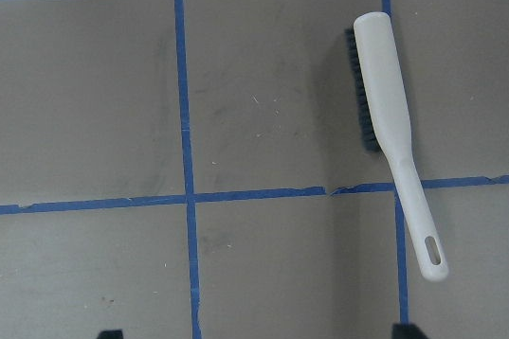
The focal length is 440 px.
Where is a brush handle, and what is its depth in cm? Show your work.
Position in the image: (421, 224)
Opposite edges: (402, 159), (438, 280)
Apparent size = sqrt((438 - 402)**2 + (280 - 159)**2) = 126 px
Real size ~ 12.0 cm
Distance from the camera = focal length * real size / apparent size = 440 * 12.0 / 126 = 41.9 cm
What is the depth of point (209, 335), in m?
0.492
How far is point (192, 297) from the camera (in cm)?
49.2
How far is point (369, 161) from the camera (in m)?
0.498
